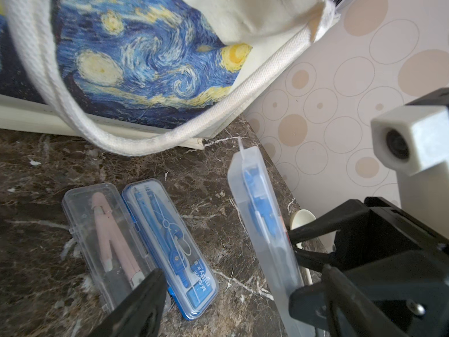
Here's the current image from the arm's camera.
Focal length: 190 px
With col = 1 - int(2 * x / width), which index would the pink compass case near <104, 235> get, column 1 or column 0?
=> column 1
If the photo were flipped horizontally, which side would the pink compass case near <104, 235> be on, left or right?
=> right
